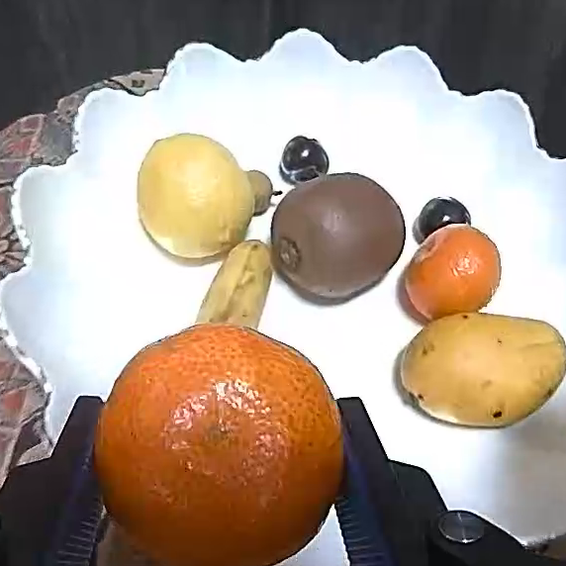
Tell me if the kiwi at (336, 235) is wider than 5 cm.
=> yes
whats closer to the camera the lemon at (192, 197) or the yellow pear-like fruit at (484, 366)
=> The yellow pear-like fruit, it seems.
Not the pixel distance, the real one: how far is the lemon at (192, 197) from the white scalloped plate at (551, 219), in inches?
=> I'd say 7.2 in.
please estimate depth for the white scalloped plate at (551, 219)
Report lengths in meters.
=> Depth: 0.281 m.
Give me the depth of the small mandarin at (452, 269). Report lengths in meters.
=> About 0.254 m from the camera.
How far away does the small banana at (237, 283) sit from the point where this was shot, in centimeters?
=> Depth: 26.3 cm.
